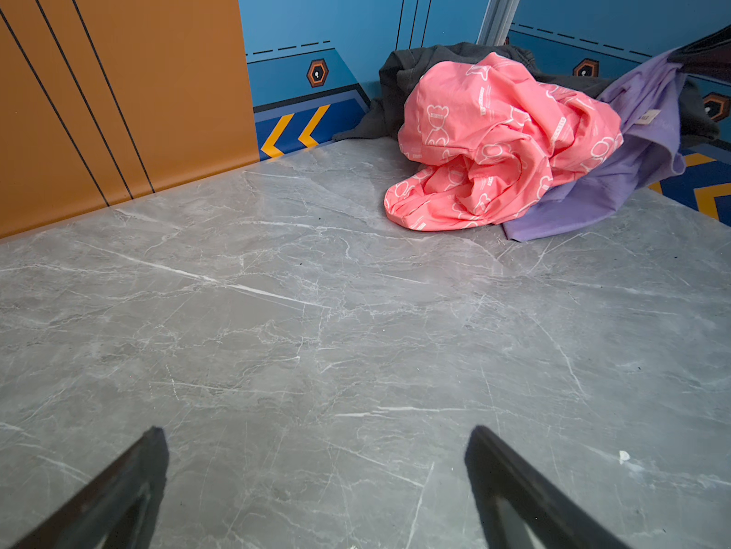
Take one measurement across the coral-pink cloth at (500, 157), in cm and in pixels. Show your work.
Real size ≈ 20.0 cm
Edge pixels: (486, 56), (510, 219)
Size in the image = √((510 − 486)² + (219 − 56)²) = 165 px
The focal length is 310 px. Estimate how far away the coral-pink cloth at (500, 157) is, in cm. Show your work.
Depth = focal length × real size ÷ size in the image = 310 × 20.0 ÷ 165 = 37.6 cm
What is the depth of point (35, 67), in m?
0.376
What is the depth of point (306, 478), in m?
0.255
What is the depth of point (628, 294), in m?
0.383
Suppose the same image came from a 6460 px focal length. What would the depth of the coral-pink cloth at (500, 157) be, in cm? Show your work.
Depth = focal length × real size ÷ size in the image = 6460 × 20.0 ÷ 165 = 783.0 cm
